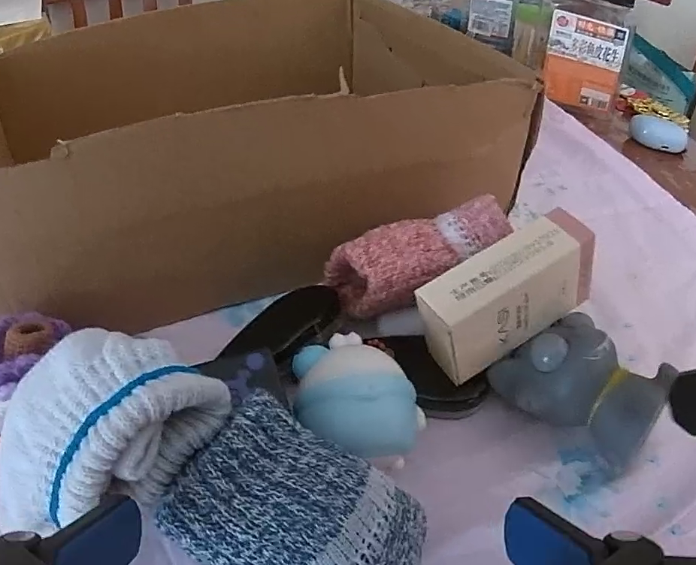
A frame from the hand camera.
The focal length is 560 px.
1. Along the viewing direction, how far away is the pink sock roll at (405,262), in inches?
9
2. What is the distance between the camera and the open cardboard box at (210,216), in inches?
9
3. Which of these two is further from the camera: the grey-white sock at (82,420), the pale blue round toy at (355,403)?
pale blue round toy
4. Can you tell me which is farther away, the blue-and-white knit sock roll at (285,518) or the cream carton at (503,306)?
cream carton
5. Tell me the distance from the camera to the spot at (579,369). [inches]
8
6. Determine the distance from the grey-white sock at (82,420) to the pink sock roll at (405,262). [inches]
5
